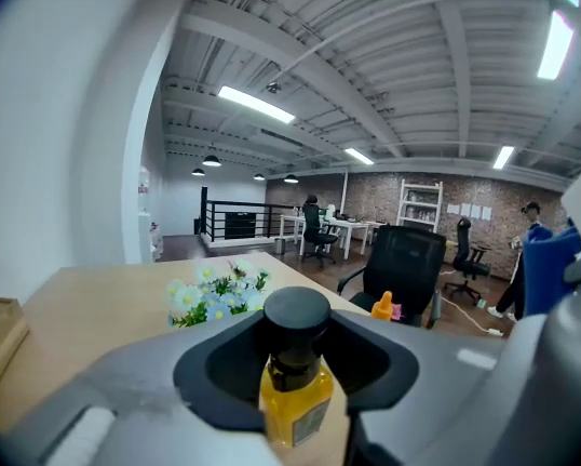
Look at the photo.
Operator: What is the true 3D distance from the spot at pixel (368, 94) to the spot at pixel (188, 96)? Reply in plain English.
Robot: Best guess: 3.13 m.
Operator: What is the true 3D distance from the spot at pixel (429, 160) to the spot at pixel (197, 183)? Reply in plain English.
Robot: Best guess: 7.01 m.
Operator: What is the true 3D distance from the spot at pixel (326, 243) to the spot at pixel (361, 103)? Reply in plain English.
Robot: Best guess: 2.42 m.
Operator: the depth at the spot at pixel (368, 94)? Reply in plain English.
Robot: The camera is 2.01 m from the spot at pixel (368, 94).
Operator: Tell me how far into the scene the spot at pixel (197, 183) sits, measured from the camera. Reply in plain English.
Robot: The depth is 5.09 m.
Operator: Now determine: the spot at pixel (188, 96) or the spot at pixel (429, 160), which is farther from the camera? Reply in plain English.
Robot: I'd go with the spot at pixel (429, 160).
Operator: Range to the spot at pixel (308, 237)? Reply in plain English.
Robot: About 2.83 m.
